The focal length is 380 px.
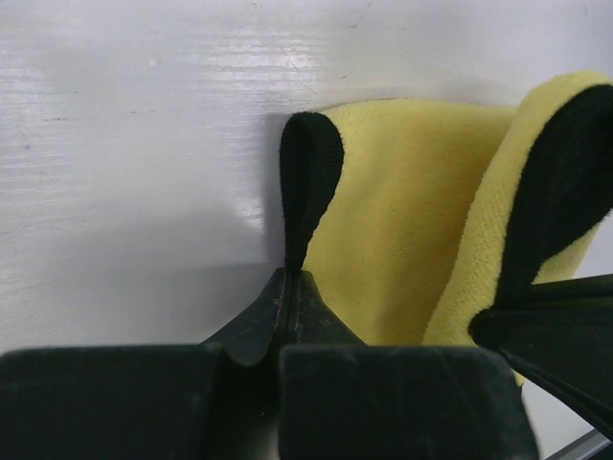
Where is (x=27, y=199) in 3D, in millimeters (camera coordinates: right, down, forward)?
(-79, -10, 104)

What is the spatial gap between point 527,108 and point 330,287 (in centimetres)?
9.0

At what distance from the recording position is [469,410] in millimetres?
30

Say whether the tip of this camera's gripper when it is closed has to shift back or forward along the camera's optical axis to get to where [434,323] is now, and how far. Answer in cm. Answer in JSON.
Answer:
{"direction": "back", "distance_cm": 2.8}

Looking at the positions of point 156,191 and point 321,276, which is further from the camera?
point 321,276

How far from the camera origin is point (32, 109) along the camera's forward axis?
98 mm

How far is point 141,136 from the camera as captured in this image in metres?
0.111

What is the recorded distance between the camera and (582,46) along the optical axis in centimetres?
17.8

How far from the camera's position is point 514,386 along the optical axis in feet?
0.105

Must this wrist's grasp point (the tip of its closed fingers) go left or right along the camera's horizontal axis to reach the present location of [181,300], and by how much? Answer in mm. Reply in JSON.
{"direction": "left", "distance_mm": 40}

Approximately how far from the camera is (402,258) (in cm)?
15.8

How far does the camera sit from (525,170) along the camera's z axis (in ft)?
0.317

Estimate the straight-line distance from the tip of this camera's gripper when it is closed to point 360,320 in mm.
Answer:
36

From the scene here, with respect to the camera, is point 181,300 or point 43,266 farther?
point 181,300

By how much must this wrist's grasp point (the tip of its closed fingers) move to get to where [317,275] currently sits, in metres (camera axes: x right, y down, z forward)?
(0.009, -0.001, -0.003)

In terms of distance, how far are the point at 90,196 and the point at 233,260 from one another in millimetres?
50

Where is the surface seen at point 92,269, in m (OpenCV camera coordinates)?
(-0.069, 0.011, 0.118)

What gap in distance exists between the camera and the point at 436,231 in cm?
15.7

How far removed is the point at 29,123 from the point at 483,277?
0.431ft

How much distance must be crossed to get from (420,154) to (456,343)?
0.233ft

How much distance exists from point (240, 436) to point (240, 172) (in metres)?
0.091

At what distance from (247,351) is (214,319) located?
75mm

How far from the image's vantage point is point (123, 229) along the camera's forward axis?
0.118 meters

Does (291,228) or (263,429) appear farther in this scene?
(291,228)

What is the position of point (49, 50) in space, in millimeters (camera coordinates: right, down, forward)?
(-67, -48, 96)

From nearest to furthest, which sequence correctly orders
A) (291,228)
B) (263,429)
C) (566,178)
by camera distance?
(263,429), (566,178), (291,228)

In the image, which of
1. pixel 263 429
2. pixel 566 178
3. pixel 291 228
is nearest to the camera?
pixel 263 429
